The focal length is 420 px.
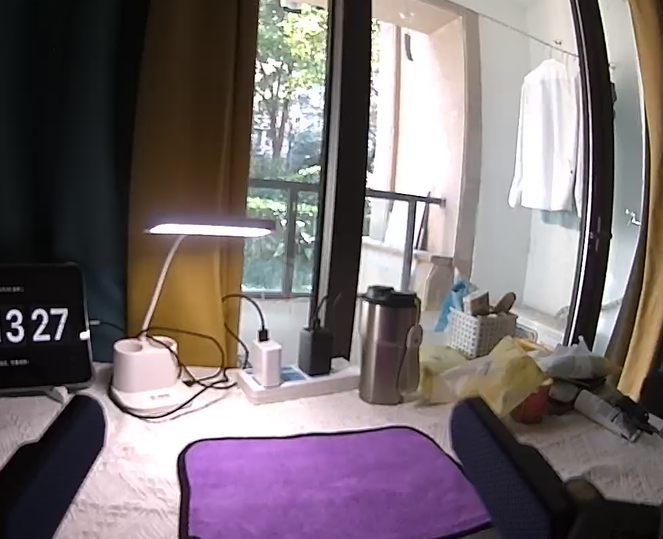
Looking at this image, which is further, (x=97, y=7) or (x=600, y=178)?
(x=600, y=178)

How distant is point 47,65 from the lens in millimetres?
434

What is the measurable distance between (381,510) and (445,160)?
2.470 meters

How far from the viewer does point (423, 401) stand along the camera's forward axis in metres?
0.611

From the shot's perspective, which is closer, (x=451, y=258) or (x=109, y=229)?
(x=109, y=229)

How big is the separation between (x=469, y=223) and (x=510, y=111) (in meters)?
0.771

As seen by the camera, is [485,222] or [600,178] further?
[485,222]

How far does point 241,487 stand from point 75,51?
58.8 cm

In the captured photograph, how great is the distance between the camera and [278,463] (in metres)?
0.412

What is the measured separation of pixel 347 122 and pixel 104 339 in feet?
1.862

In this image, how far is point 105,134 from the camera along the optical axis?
1.623 feet

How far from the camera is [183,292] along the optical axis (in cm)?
56.0

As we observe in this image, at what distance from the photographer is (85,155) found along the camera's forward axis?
49.2 cm

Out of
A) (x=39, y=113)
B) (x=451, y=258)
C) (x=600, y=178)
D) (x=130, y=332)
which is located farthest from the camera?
(x=451, y=258)

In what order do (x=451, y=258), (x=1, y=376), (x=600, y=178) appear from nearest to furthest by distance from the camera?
(x=1, y=376) → (x=600, y=178) → (x=451, y=258)

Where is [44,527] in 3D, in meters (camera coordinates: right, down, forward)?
(-0.061, 0.057, 0.062)

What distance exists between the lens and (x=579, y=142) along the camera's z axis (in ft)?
5.259

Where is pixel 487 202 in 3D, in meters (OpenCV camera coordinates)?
(0.996, -0.422, 2.489)

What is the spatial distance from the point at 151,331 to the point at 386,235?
2.399 m

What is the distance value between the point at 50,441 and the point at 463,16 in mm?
2950

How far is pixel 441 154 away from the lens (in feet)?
8.391

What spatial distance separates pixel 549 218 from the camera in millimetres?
2040

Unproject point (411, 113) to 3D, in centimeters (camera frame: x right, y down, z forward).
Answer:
(56.7, -105.5, 267.2)
